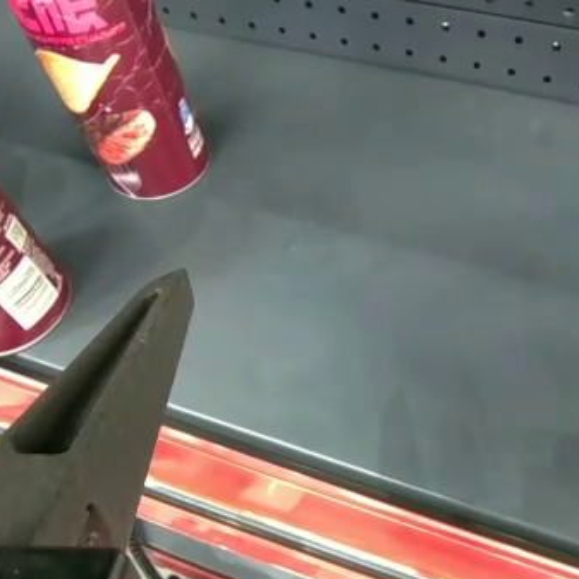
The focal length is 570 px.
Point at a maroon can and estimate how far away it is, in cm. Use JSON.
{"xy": [98, 40], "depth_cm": 25.8}
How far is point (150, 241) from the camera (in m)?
0.325
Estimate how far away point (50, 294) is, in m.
0.281
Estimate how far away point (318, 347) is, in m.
0.286
